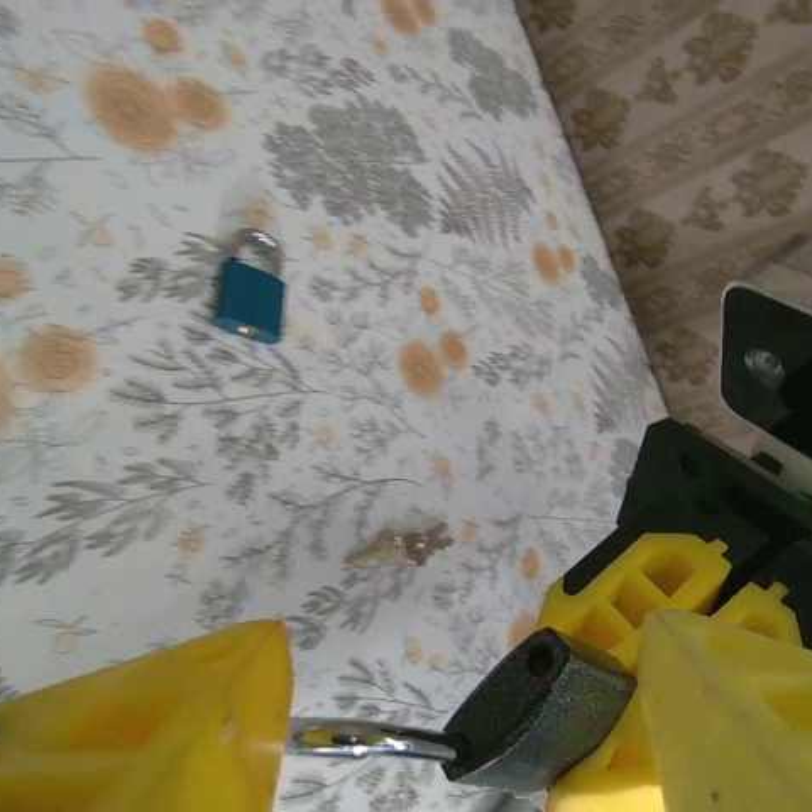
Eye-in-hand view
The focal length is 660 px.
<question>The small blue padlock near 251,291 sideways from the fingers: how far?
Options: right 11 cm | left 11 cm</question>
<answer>left 11 cm</answer>
